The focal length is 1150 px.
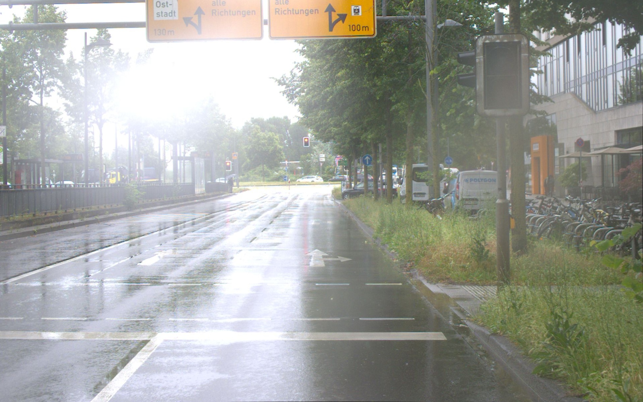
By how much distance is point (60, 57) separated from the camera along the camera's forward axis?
35.9 metres

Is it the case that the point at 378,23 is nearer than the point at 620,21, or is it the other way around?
the point at 620,21

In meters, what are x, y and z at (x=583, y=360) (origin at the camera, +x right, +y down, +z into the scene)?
(1.80, 1.11, 7.83)

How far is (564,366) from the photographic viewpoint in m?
8.04

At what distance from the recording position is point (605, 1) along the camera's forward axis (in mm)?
17068

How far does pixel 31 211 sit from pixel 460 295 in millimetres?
19992

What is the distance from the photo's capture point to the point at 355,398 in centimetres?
3216

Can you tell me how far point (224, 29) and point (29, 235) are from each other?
25.6 feet

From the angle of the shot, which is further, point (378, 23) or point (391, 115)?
point (391, 115)

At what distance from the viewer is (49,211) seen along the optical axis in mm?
33887

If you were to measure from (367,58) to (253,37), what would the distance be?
7.62 meters

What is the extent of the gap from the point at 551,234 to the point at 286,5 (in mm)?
13466

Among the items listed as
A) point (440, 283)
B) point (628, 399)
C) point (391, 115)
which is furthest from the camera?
point (391, 115)

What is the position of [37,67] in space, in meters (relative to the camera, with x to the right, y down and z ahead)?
(-8.71, -3.96, 35.39)

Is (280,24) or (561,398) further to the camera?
(280,24)

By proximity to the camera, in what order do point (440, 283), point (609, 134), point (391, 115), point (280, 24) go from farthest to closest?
point (609, 134) → point (391, 115) → point (280, 24) → point (440, 283)

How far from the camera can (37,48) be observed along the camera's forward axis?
3579 centimetres

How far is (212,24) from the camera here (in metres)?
31.8

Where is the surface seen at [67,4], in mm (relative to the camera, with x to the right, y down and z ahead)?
(-8052, -6117, 36731)

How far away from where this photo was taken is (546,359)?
8115mm

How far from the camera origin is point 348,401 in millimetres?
32167

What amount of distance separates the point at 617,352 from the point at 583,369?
9.9 inches

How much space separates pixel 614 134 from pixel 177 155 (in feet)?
87.9
